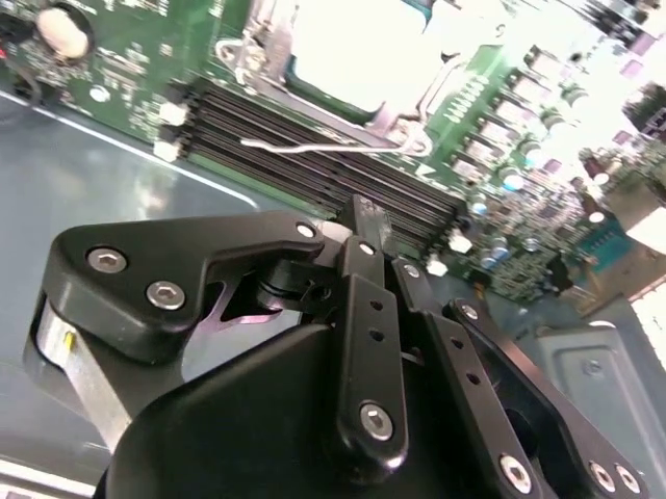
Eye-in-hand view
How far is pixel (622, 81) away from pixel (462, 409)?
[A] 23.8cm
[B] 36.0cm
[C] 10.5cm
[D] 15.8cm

[D] 15.8cm

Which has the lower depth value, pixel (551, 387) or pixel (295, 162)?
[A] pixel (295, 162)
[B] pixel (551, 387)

[B] pixel (551, 387)

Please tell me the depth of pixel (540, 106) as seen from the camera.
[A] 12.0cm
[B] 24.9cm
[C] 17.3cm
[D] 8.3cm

[C] 17.3cm

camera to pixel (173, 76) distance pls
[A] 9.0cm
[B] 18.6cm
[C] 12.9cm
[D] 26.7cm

[B] 18.6cm

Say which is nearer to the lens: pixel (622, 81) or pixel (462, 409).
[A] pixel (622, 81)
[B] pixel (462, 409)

[B] pixel (462, 409)

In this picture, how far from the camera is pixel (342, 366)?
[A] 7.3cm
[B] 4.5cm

[A] 7.3cm

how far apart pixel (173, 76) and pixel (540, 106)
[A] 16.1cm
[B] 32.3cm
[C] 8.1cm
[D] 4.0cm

[A] 16.1cm

